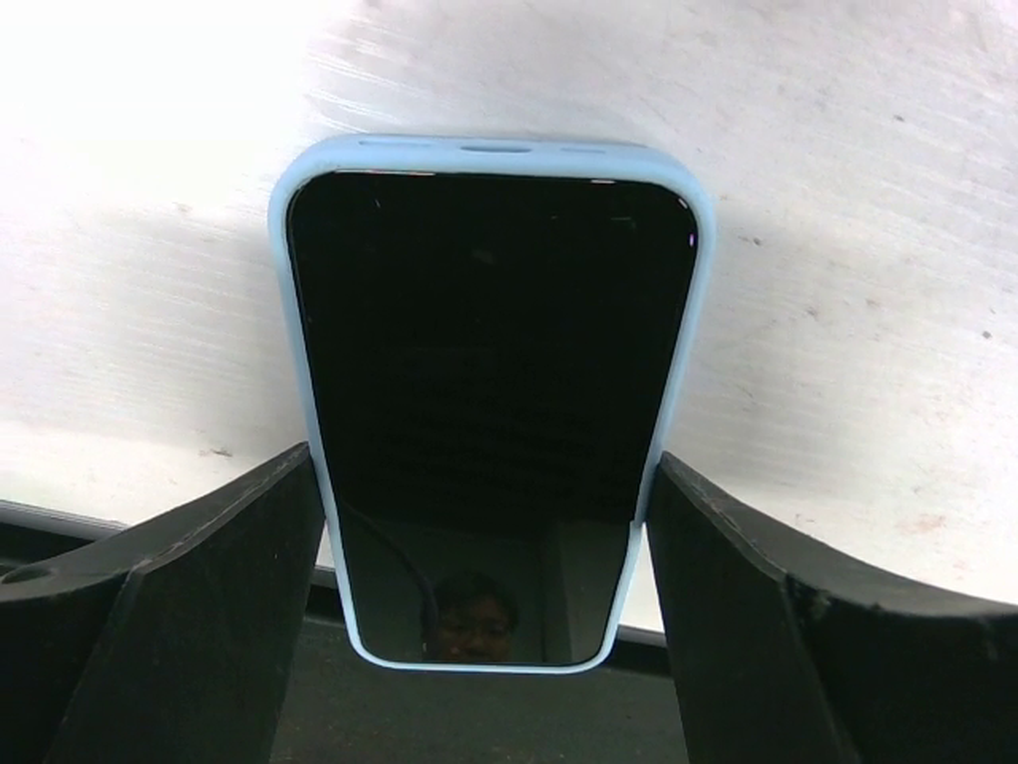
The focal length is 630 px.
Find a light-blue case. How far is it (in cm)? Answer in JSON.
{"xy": [347, 152], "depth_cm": 9.9}
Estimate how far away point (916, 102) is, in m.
0.102
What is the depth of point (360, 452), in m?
0.132
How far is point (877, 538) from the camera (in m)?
0.165
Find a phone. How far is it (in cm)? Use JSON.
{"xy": [493, 298], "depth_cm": 11.2}
